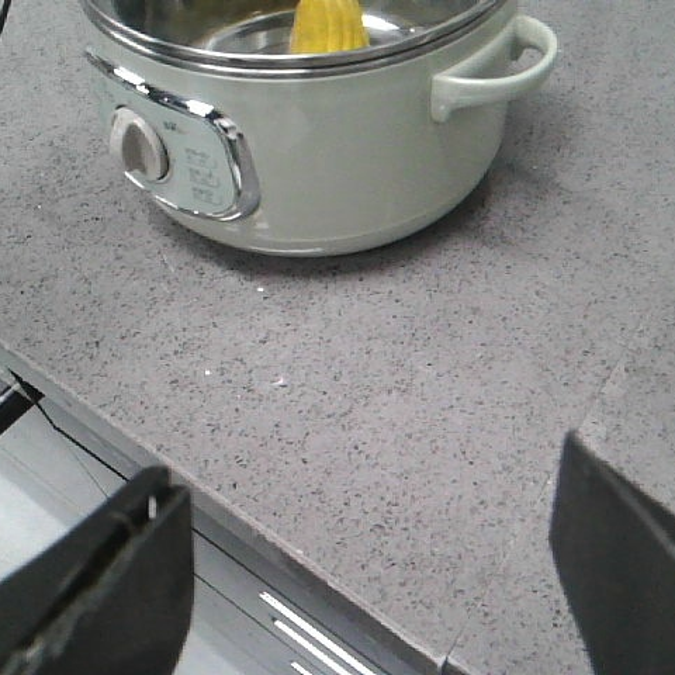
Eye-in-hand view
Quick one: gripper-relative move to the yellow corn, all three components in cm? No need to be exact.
left by 2 centimeters, up by 9 centimeters and forward by 35 centimeters
